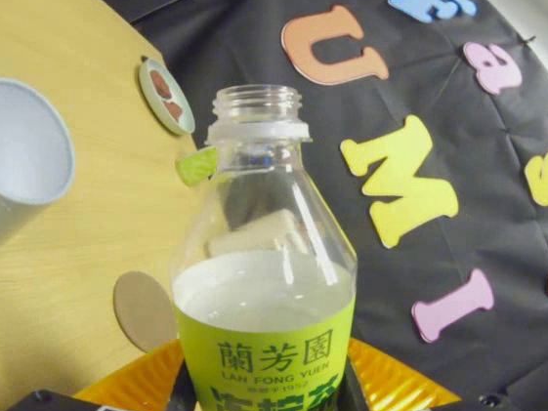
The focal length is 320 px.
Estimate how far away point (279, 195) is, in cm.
9.4
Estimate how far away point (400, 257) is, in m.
0.825
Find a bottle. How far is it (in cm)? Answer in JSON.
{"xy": [265, 267], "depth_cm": 8.7}
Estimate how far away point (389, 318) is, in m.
0.818
